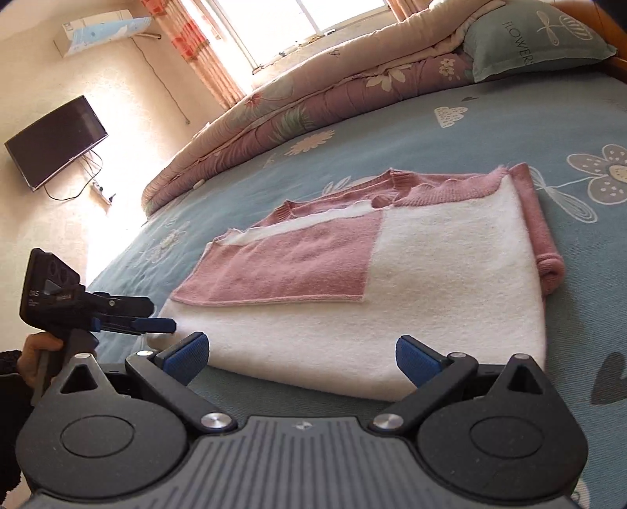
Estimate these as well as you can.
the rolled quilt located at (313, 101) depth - 83.4 centimetres.
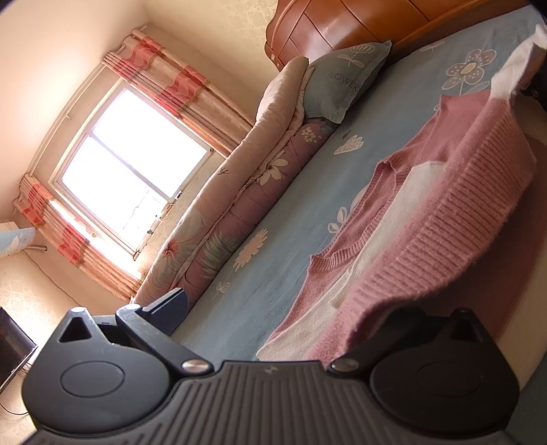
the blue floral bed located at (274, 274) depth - 49.2 centimetres.
